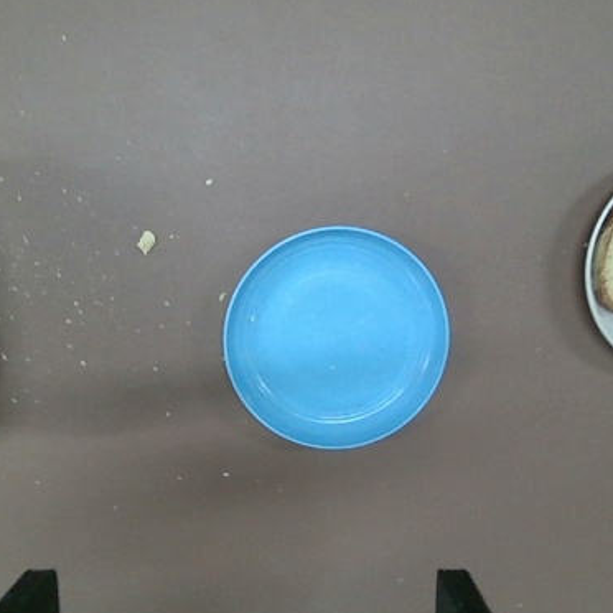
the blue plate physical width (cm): 19.9
